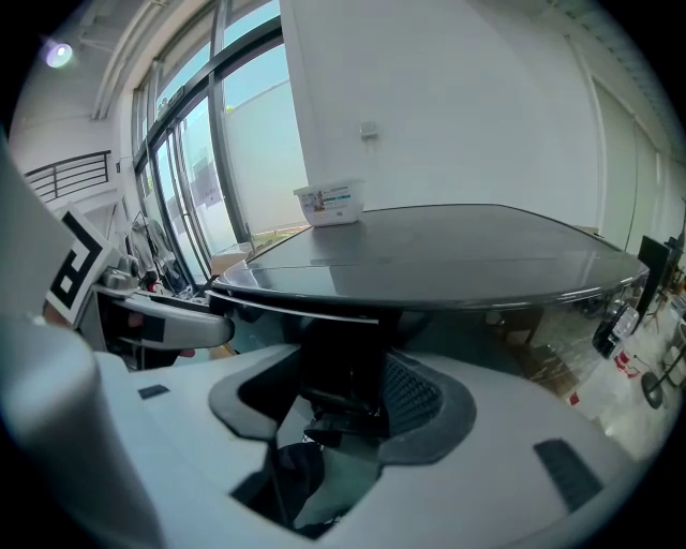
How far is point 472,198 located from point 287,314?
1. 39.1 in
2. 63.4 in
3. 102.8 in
1
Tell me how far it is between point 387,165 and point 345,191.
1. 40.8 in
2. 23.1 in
2
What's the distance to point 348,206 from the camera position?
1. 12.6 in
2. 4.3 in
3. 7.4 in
1
